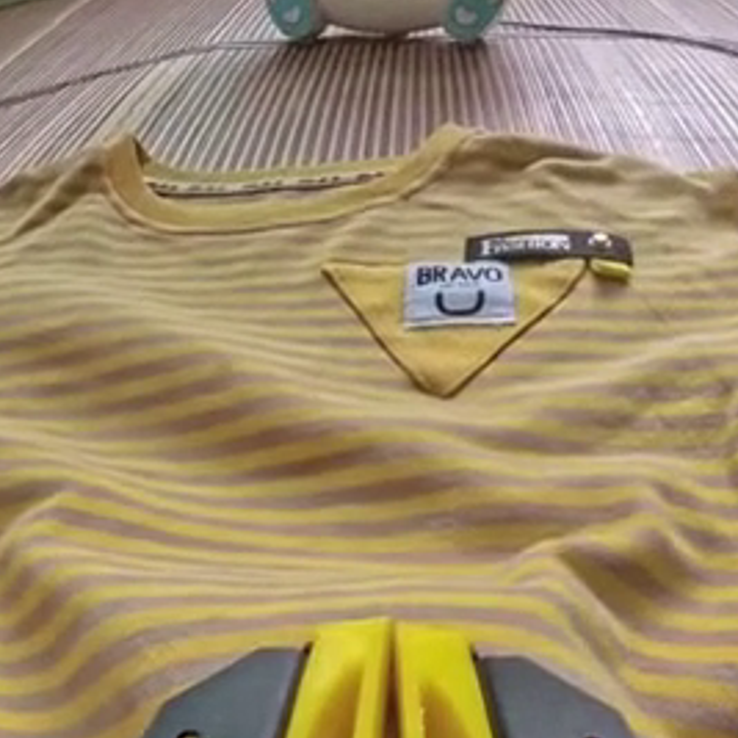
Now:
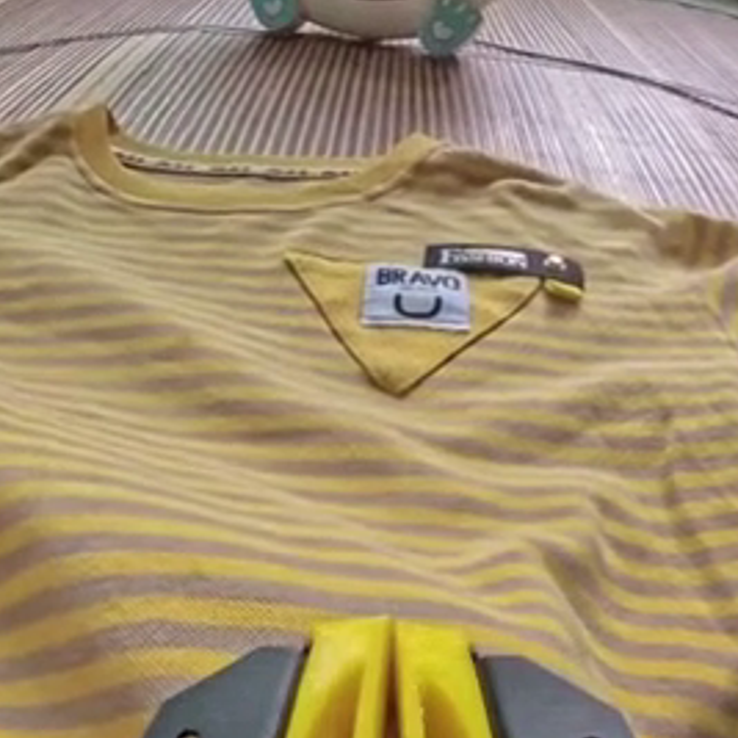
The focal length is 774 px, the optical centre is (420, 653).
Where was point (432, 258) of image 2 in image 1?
[472, 251]
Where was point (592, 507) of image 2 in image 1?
[654, 494]
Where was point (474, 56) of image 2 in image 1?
[501, 38]
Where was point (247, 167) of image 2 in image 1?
[280, 180]
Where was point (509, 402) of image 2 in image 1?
[562, 390]
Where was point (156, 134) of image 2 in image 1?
[188, 158]
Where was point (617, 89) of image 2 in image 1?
[653, 53]
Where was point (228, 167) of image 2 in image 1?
[261, 183]
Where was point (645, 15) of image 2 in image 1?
out of view
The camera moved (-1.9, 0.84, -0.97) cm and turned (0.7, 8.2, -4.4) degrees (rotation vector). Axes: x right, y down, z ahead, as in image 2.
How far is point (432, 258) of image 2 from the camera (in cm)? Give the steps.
In image 1: (472, 251)
Lens distortion: too large to triangulate
Depth ~ 44.0 cm
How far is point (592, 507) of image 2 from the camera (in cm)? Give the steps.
In image 1: (654, 494)
Lens distortion: too large to triangulate
Depth ~ 34.0 cm
